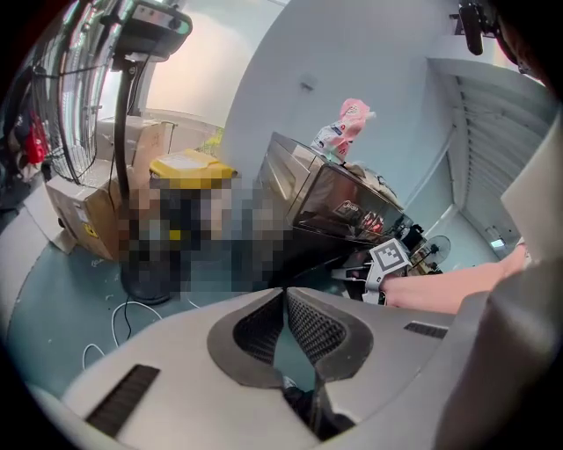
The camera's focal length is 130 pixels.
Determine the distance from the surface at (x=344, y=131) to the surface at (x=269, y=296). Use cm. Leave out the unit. 46.6
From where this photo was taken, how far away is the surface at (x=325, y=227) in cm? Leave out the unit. 27.7
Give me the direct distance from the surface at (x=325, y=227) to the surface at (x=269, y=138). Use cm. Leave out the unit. 71.8
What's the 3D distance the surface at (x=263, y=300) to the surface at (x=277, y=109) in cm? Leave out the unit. 91.6
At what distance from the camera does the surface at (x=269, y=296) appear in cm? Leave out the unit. 9.2
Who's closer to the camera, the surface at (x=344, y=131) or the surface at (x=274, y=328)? surface at (x=274, y=328)
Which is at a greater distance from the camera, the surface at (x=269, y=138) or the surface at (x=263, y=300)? surface at (x=269, y=138)
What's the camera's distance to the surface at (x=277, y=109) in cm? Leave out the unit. 64.1
